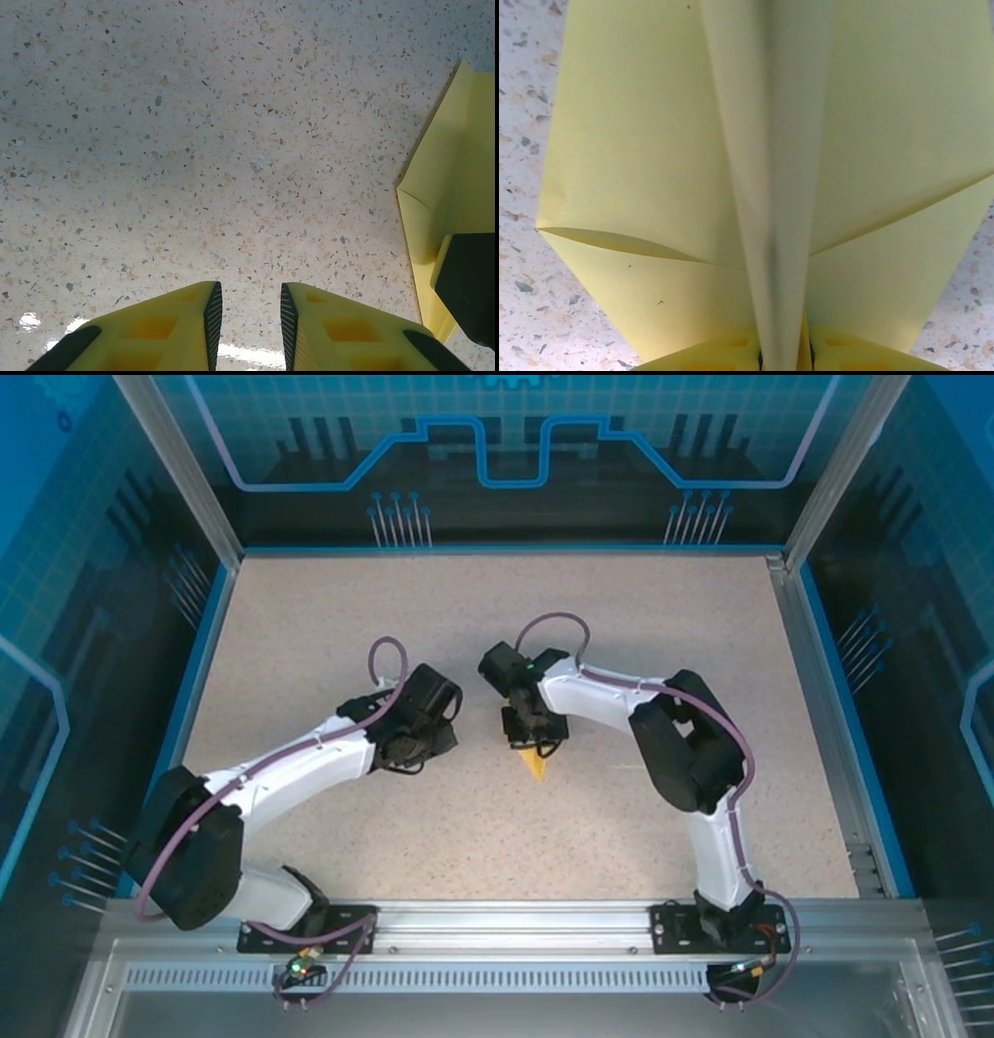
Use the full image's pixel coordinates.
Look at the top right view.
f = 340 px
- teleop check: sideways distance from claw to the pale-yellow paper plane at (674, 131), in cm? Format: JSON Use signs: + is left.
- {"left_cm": 2.5}
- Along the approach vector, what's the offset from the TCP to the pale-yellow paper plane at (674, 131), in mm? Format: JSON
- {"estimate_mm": 8}
